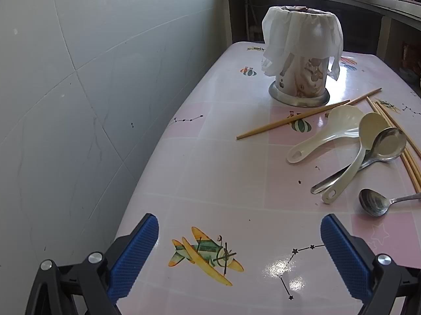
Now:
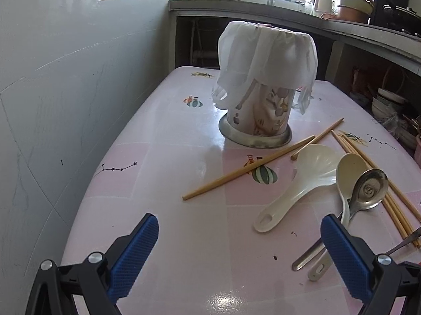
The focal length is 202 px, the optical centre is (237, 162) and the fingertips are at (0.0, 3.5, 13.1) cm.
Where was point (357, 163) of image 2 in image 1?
[379, 121]
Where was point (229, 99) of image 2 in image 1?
[274, 67]
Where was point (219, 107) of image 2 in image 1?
[268, 74]
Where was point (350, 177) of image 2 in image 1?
[372, 132]
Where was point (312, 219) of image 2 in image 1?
[334, 159]
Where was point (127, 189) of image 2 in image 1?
[196, 132]
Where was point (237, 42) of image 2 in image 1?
[275, 24]
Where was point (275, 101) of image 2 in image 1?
[312, 70]
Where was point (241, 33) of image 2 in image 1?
[278, 17]
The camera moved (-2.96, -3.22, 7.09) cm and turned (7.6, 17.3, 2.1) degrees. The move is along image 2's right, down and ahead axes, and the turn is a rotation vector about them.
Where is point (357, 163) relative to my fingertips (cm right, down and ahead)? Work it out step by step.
Match in image 1: (379, 121)
Lens distortion: too large to triangulate
Depth by eye: about 23.0 cm
Right of the camera: about 15.6 cm
Down from the camera: about 0.2 cm
From the fingertips = (right, down, depth) - fingertips = (15.6, 0.2, 23.0) - (0.0, 3.5, 13.1) = (15.6, -3.3, 9.9) cm
Would closing now pinch that exact spot? no
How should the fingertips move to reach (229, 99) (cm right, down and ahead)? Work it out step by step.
Match in image 1: (274, 67)
Lens distortion: too large to triangulate
Depth by eye: about 23.4 cm
Right of the camera: about -0.9 cm
Down from the camera: about -7.6 cm
From the fingertips = (right, down, depth) - fingertips = (-0.9, -7.6, 23.4) - (0.0, 3.5, 13.1) = (-0.9, -11.1, 10.3) cm
Would closing now pinch that exact spot? no
